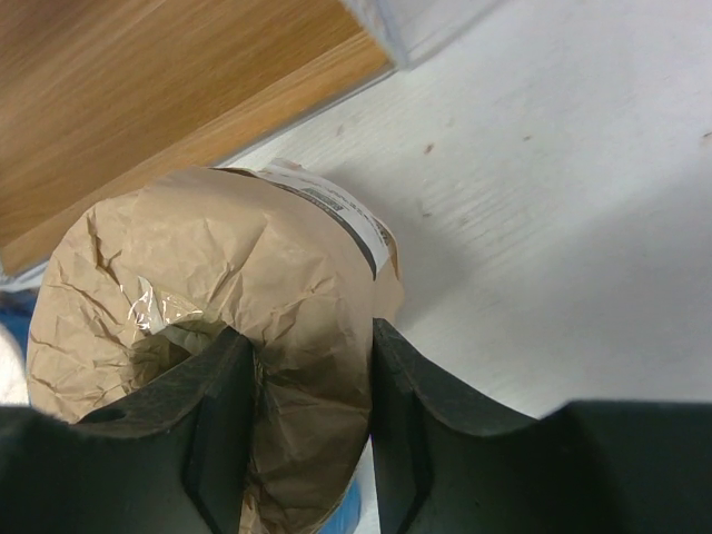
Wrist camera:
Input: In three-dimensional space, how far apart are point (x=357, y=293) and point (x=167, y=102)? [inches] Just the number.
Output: 8.0
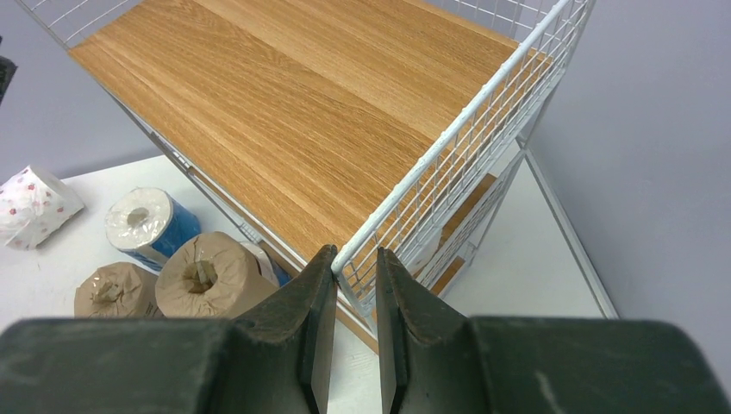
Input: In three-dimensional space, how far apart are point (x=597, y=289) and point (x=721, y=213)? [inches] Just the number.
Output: 8.6
